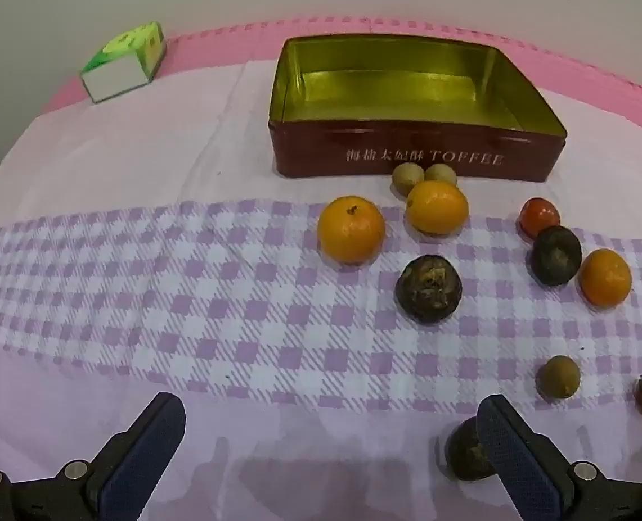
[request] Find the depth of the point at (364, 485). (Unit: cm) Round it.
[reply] 15 cm
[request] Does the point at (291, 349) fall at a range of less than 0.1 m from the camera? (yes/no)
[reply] No
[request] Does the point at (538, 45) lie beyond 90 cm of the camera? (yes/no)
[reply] No
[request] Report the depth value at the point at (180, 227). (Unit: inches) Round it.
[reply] 9 in
